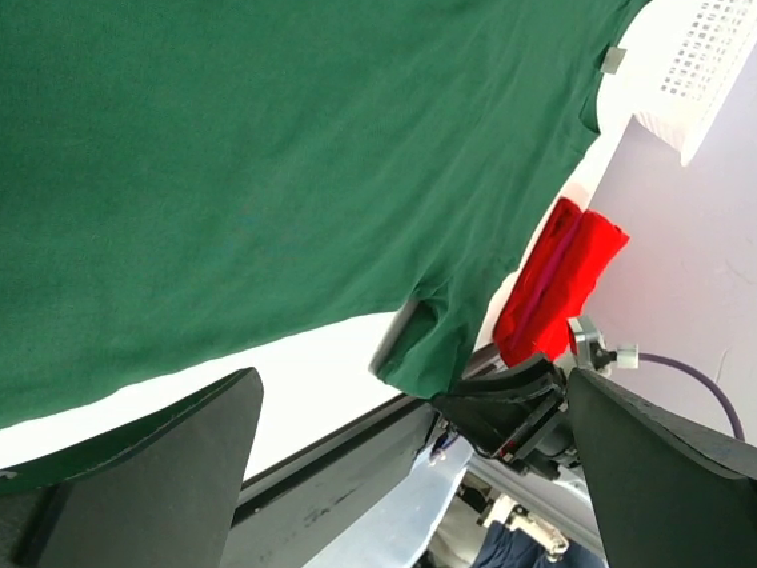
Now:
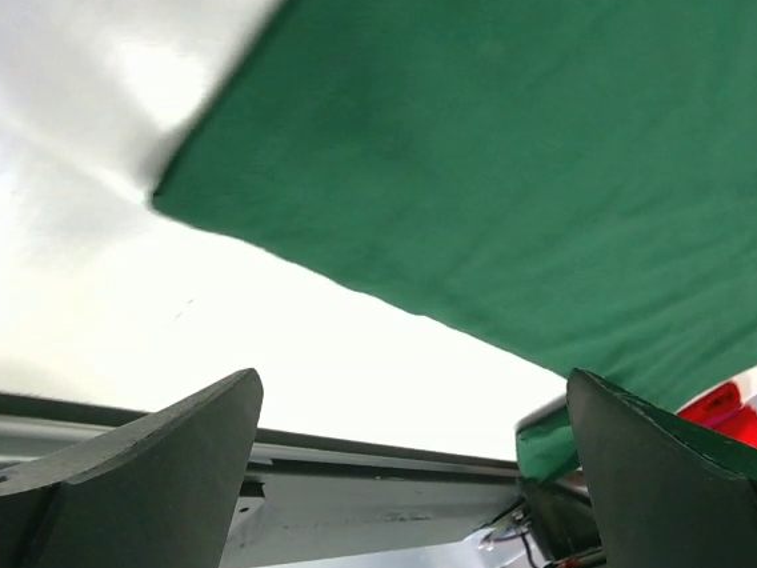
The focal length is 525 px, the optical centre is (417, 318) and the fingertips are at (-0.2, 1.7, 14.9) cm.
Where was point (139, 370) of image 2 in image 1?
out of view
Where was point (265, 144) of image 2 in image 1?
out of view
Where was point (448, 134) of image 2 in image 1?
out of view
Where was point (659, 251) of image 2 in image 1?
[366, 152]
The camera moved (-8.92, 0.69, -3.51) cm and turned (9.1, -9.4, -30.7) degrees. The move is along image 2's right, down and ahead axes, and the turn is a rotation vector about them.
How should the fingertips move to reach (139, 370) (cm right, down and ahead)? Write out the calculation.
In image 1: out of view, so can't triangulate
Depth by eye ~ 20.0 cm
Right of the camera = (x - centre x) * depth / focal length = (139 - 417) * 20.0 / 525 = -10.6 cm
Down from the camera = (y - centre y) * depth / focal length = (370 - 318) * 20.0 / 525 = 2.0 cm
From the fingertips = (right, down, depth) - fingertips = (-10.6, 2.0, 20.0) - (-0.2, 1.7, 14.9) = (-10.4, 0.3, 5.1) cm
Between the fingers? no
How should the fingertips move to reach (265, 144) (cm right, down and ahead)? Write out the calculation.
In image 1: out of view, so can't triangulate
Depth by eye ~ 15.0 cm
Right of the camera = (x - centre x) * depth / focal length = (265 - 417) * 15.0 / 525 = -4.3 cm
Down from the camera = (y - centre y) * depth / focal length = (144 - 318) * 15.0 / 525 = -5.0 cm
From the fingertips = (right, down, depth) - fingertips = (-4.3, -5.0, 15.0) - (-0.2, 1.7, 14.9) = (-4.1, -6.7, 0.1) cm
Between the fingers? no
